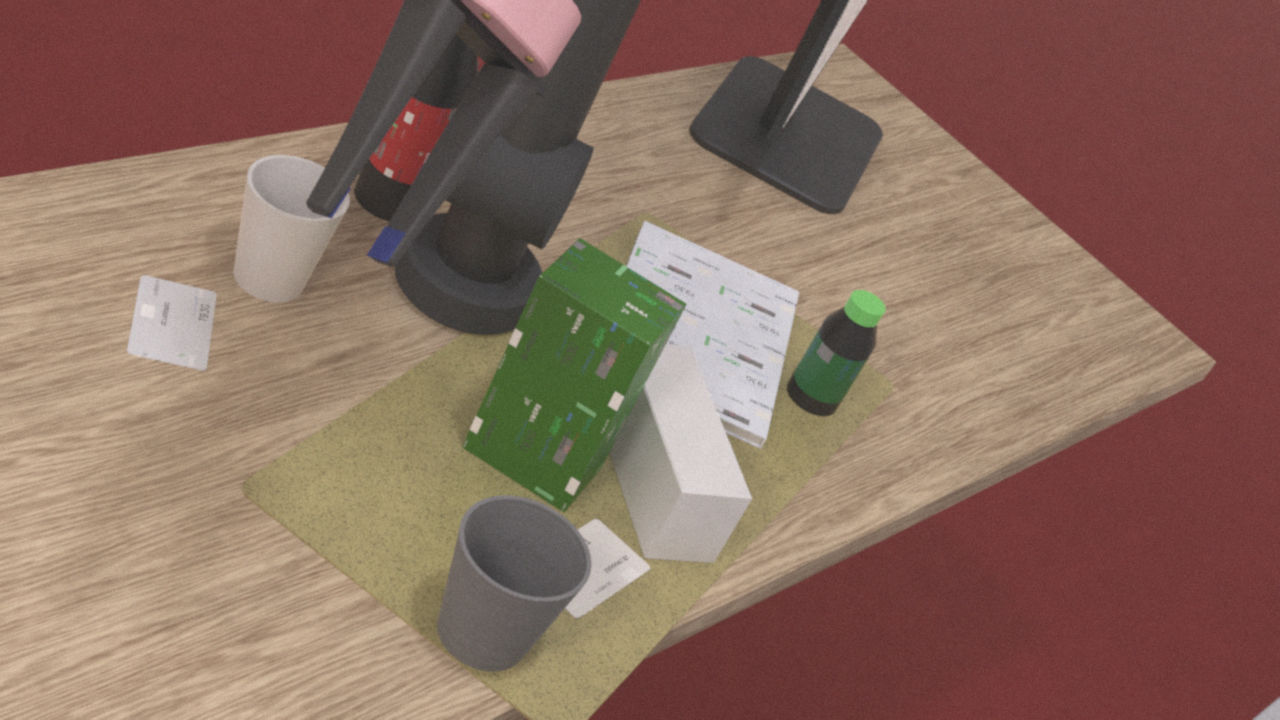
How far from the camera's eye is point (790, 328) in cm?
151.9

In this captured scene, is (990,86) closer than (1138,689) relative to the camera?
No

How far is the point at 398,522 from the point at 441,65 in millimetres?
370

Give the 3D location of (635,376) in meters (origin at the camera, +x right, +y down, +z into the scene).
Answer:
(-0.003, 0.011, 1.179)

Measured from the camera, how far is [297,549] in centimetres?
113.6

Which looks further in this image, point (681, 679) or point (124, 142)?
point (124, 142)

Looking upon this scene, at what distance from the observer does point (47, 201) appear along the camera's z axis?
4.244ft

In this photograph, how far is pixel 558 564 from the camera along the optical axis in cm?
112.7

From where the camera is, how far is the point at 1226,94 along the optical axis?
431.3 cm

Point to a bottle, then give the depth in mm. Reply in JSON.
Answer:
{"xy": [836, 355], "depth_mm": 1419}

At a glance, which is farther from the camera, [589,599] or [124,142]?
[124,142]

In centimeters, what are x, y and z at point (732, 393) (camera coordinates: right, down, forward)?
(7.3, 2.7, 141.6)

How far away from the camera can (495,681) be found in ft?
3.65

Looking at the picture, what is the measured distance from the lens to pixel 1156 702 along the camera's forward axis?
247.7cm

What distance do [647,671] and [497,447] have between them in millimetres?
960

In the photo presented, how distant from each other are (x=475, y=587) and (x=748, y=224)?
663mm

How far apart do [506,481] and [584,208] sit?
376 mm

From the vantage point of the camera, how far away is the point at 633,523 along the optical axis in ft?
4.17
